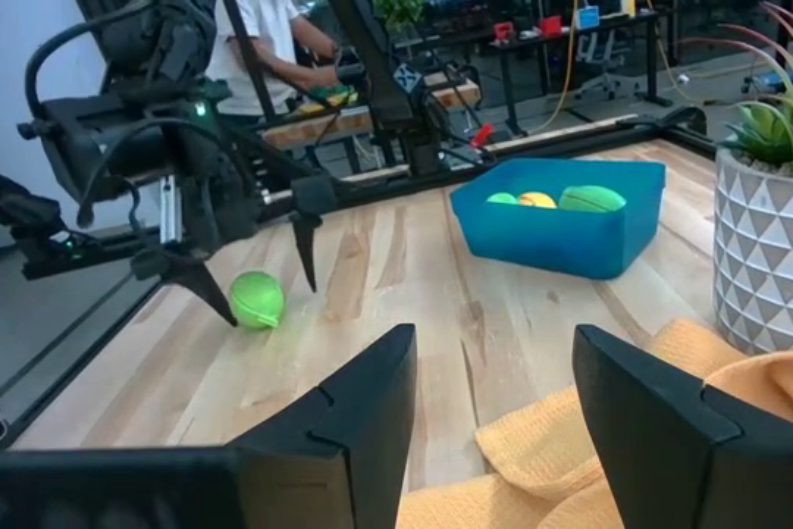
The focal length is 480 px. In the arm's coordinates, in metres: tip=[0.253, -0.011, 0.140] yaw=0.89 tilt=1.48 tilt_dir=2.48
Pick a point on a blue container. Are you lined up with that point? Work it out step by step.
Blue container: at (579, 243)
Where the gripper would land if it went straight down: below the picture
Gap right in the picture ≈ 0.068 m
Gap up in the picture ≈ 0.285 m
Picture right, in the arm's axes = (cos(yaw), sin(yaw)) = (cos(0.89), sin(0.89)) = (0.629, 0.777)
Picture up, in the arm's axes = (-sin(yaw), cos(yaw)) = (-0.777, 0.629)
Move = gap right · picture right + gap up · picture up = 0.068 · (0.629, 0.777) + 0.285 · (-0.777, 0.629) = (-0.179, 0.232) m
New position = tip + move = (0.253, -0.011) + (-0.179, 0.232) = (0.074, 0.221) m
Distance to move = √((-0.179)² + 0.232²) = 0.293 m
Lined up (within 0.02 m)? 0.293 ≥ 0.02, so no
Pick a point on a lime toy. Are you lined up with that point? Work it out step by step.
Lime toy: at (256, 296)
Where the gripper would land if it went straight down: below the picture
Gap right in the picture ≈ -0.235 m
Gap up in the picture ≈ 0.303 m
Picture right, in the arm's axes = (cos(yaw), sin(yaw)) = (cos(0.89), sin(0.89)) = (0.629, 0.777)
Picture up, in the arm's axes = (-sin(yaw), cos(yaw)) = (-0.777, 0.629)
Move = gap right · picture right + gap up · picture up = -0.235 · (0.629, 0.777) + 0.303 · (-0.777, 0.629) = (-0.383, 0.008) m
New position = tip + move = (0.253, -0.011) + (-0.383, 0.008) = (-0.130, -0.003) m
Distance to move = √((-0.383)² + 0.008²) = 0.383 m
Lined up (within 0.02 m)? 0.383 ≥ 0.02, so no
